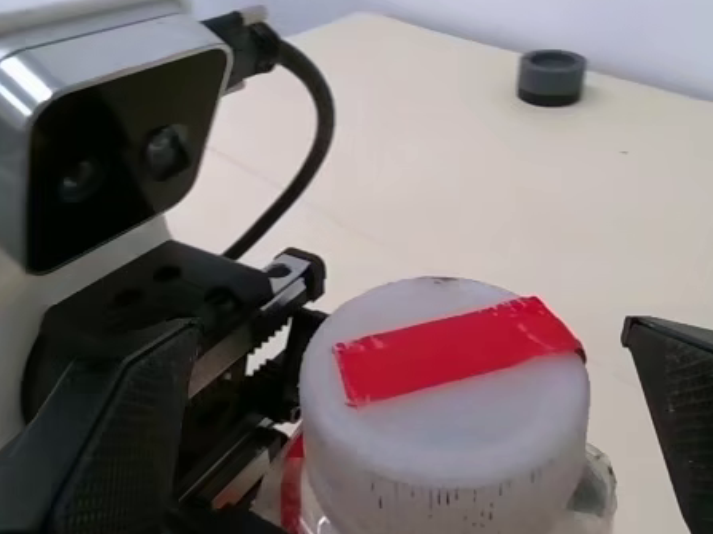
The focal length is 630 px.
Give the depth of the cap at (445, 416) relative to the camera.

Maybe 8.7 cm.

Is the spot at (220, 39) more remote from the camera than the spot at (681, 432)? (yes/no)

yes

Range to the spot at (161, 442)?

Around 8.2 cm.

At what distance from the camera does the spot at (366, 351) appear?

Depth: 9.5 cm.

